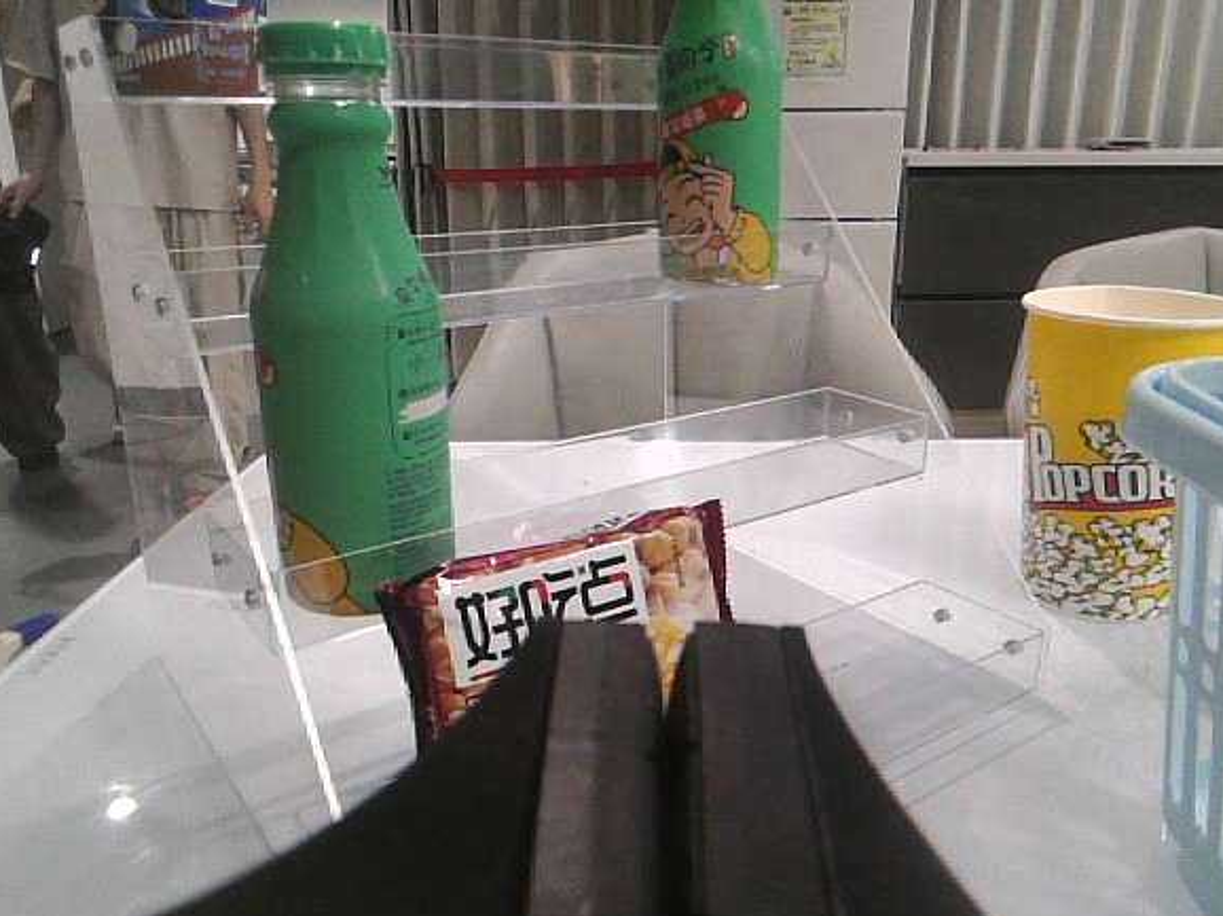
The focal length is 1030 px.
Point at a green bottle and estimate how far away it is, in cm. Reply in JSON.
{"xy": [350, 341], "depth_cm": 35.2}
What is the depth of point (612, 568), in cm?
38.6
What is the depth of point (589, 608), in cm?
37.9
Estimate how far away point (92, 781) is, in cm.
45.9
